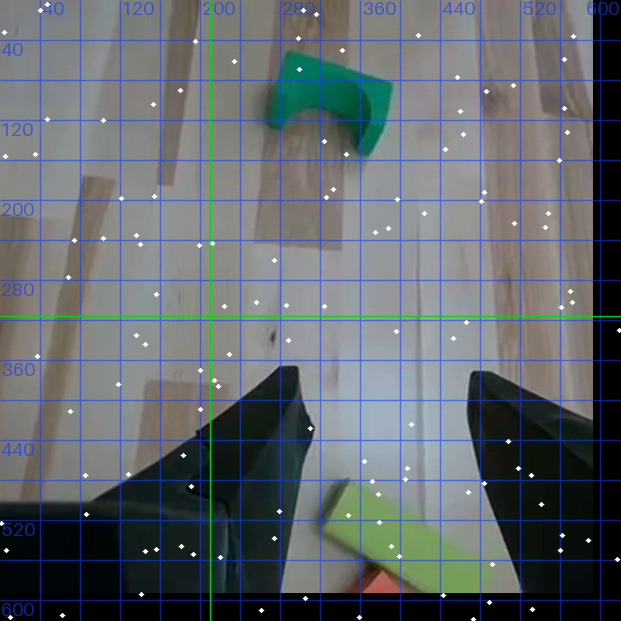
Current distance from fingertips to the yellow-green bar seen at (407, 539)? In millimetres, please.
152
